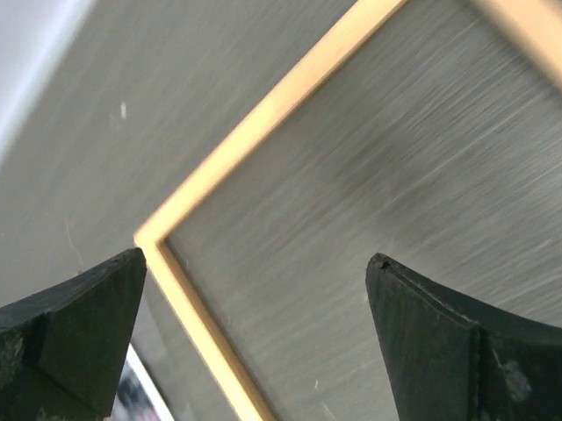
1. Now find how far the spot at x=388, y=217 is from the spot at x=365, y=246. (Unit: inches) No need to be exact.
around 1 inch
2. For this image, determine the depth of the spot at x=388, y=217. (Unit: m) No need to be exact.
around 0.27 metres
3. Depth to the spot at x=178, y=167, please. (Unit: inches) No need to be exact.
around 13 inches
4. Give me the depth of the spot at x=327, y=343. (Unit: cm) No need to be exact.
around 30 centimetres
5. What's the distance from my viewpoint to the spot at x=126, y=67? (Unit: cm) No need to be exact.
around 36 centimetres
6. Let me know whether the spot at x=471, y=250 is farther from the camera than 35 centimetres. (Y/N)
N
